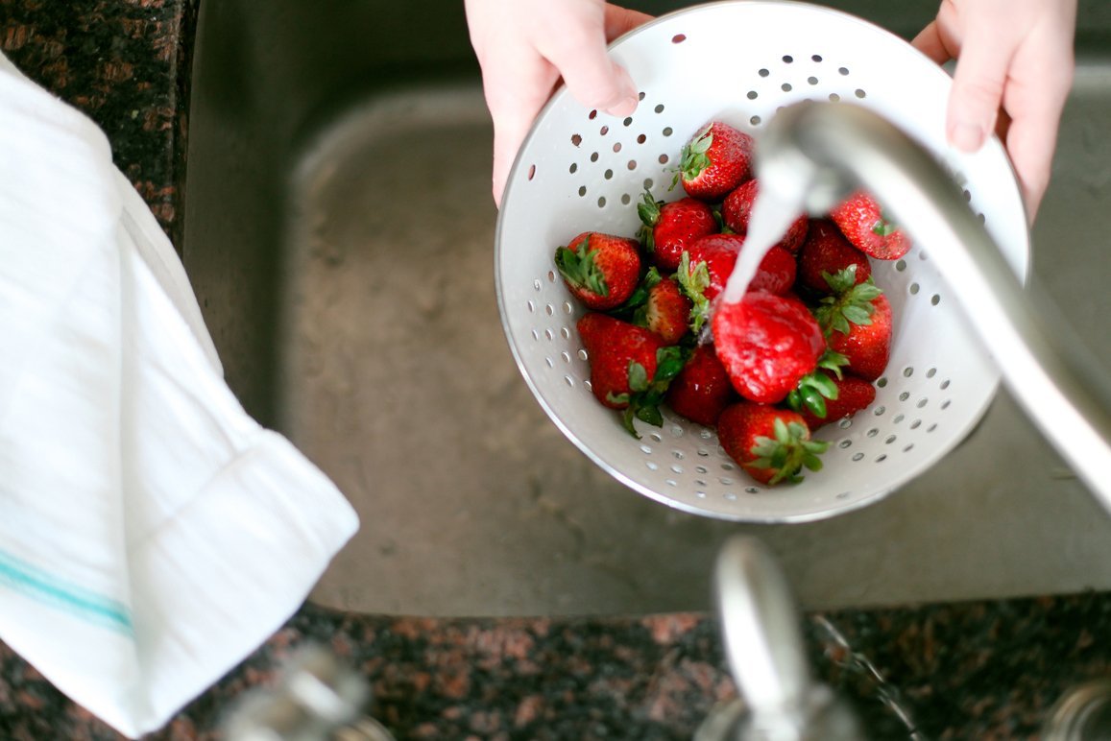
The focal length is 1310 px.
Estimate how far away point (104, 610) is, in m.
0.420
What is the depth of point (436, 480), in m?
0.603
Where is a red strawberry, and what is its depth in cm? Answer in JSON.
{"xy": [719, 269], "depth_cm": 50.9}
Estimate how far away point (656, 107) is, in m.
0.519
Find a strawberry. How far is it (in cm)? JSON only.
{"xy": [628, 367], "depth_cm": 50.7}
